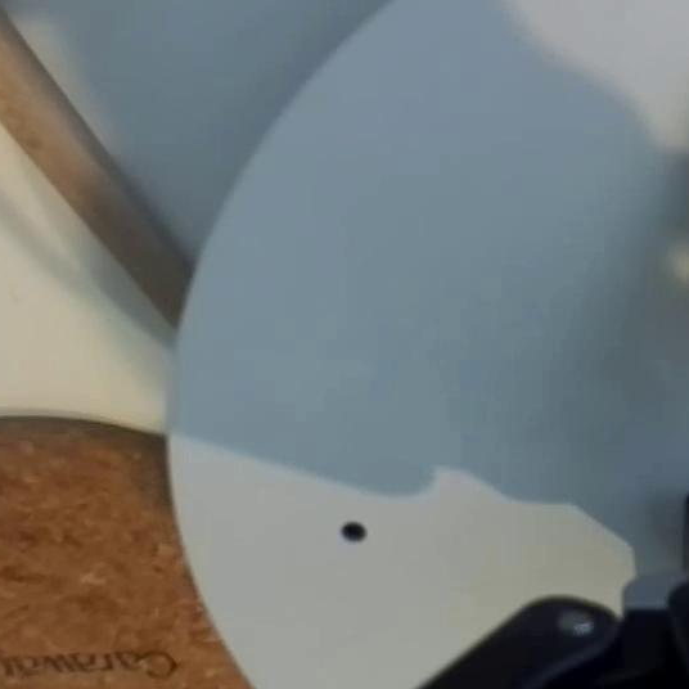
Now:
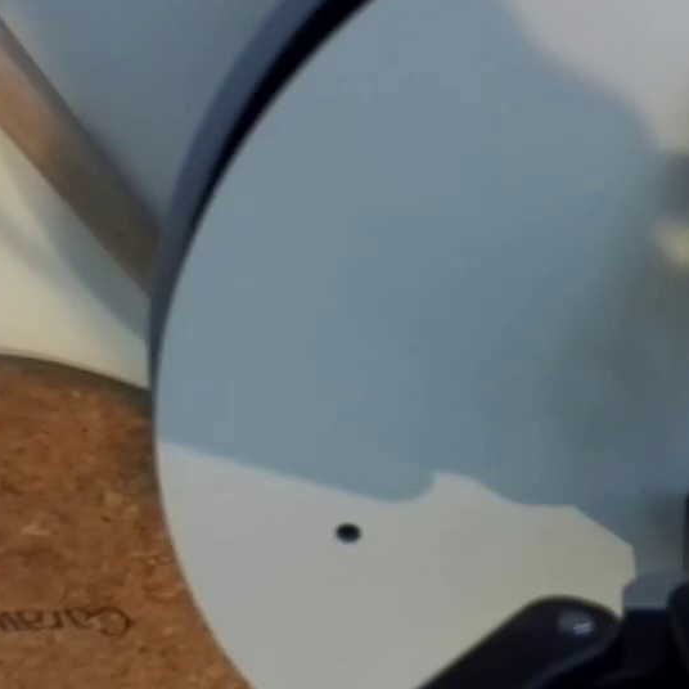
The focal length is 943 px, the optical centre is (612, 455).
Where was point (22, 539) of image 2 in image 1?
[80, 587]
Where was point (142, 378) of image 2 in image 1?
hidden
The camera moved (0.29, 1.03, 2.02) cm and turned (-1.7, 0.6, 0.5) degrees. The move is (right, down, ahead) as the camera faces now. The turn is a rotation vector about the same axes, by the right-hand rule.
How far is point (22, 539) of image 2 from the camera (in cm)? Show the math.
Same point in image 1: (80, 587)
Lens distortion: small
Without the rotation = (80, 587) rotated by (1.7, -0.6, -0.5) degrees = (70, 564)
Disparity in x = 70 − 22 = 48 px
Pixels from centre = 70 − 612 = -542 px
Depth = (focal length × move right − pixels from centre × move ahead) / disparity = (943 × 0.29 − (-542) × 2.02) / 48 = (273.47 − (-1094.84)) / 48 = 1368.31 / 48 = 28.5 cm
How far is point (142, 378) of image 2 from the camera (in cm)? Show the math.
Same point in image 1: hidden, so can't triangulate
Estimated depth ≈ 27.7 cm
